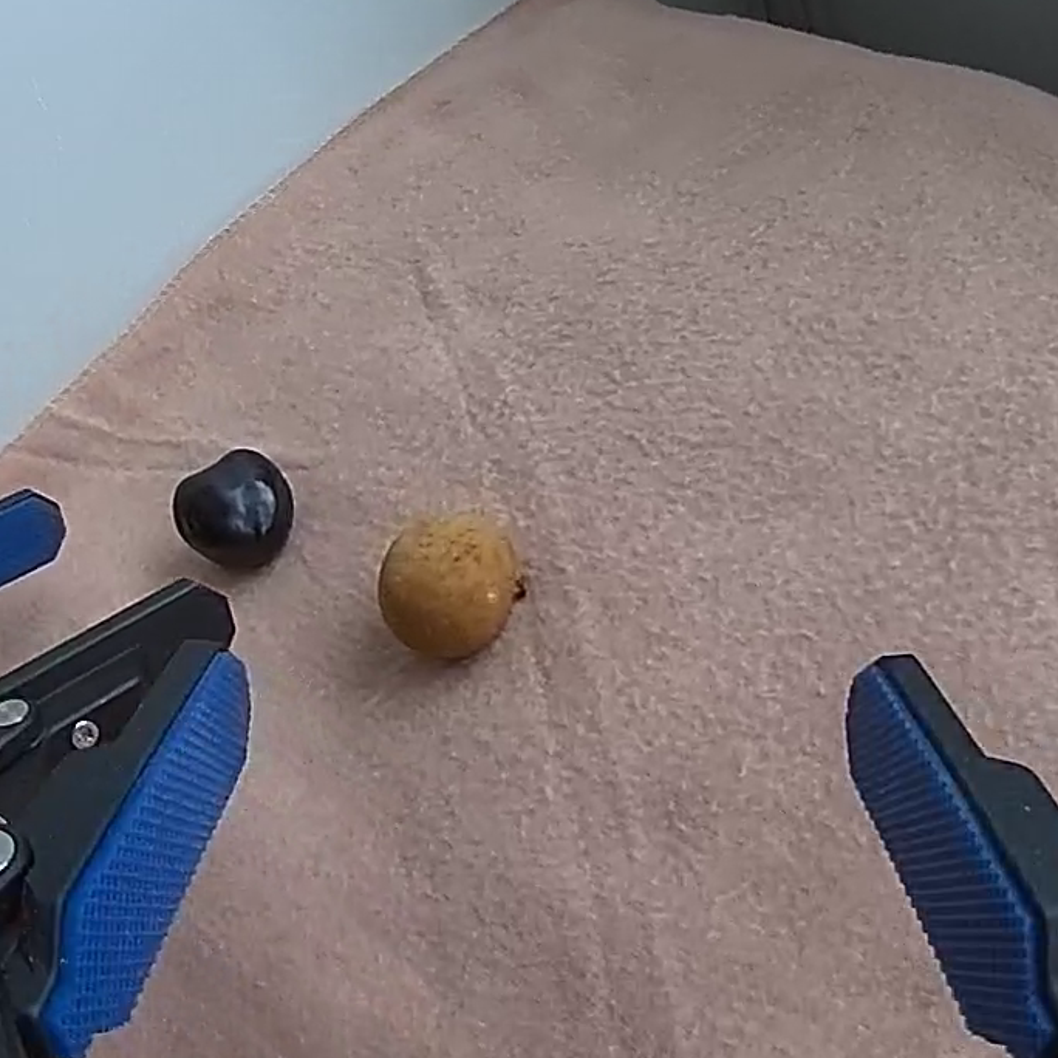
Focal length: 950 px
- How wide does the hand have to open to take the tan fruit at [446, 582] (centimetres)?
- The tan fruit at [446, 582]: about 2.7 centimetres.
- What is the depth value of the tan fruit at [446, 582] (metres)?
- 0.174 metres or so.
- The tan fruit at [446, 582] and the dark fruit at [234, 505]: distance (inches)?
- I'd say 2.4 inches.
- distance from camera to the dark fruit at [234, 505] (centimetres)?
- It's 20.6 centimetres away.
